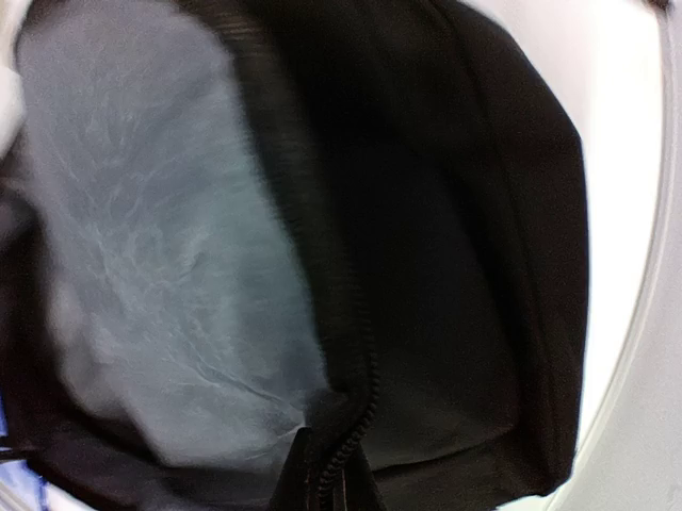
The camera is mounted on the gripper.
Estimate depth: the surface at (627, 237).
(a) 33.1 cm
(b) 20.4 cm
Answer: (b)
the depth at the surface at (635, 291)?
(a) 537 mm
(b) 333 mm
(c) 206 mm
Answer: (c)
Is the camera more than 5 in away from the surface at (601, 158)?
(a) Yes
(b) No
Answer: (a)
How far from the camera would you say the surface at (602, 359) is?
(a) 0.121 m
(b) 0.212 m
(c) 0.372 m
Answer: (b)
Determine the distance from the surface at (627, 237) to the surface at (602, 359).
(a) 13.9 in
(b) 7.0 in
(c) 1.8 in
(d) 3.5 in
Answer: (d)
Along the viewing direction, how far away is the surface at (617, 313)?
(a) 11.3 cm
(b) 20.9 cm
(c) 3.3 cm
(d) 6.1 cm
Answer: (b)
